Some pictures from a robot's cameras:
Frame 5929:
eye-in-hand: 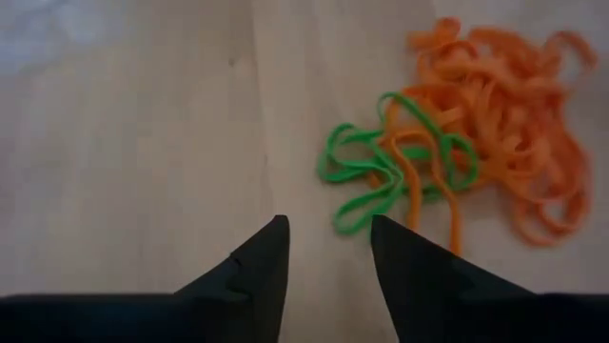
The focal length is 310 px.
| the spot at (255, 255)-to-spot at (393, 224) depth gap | 0.02 m |
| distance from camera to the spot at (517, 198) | 0.15 m |
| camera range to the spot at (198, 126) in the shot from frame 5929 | 0.17 m |
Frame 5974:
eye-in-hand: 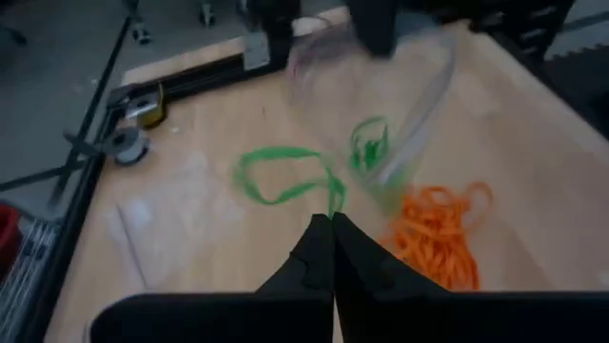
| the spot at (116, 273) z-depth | 0.41 m |
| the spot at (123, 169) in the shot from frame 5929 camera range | 0.15 m |
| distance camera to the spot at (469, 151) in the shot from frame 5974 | 0.41 m |
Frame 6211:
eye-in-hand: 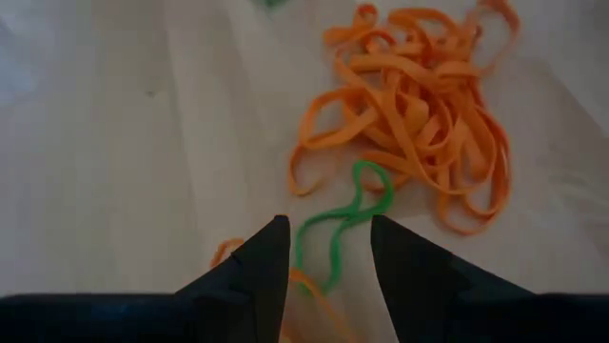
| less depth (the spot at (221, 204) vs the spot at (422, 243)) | the spot at (422, 243) |
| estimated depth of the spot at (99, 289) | 0.14 m |
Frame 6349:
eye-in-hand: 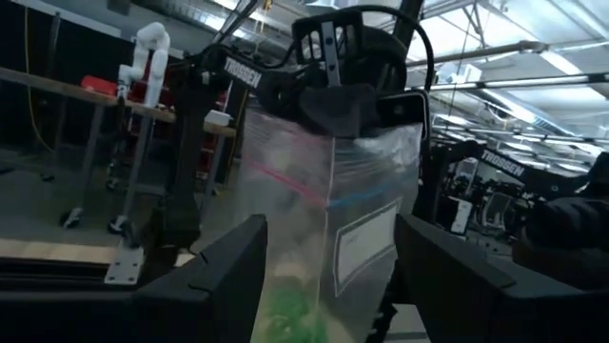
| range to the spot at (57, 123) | 3.01 m |
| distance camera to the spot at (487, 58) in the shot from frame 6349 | 3.87 m |
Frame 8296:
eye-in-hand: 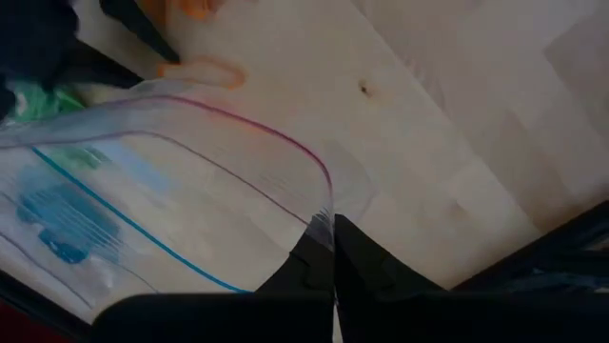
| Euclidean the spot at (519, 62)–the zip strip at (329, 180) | 0.19 m |
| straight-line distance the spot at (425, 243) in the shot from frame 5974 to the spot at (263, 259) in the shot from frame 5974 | 0.19 m |
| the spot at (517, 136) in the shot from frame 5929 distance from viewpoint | 0.15 m |
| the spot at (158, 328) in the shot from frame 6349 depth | 0.04 m |
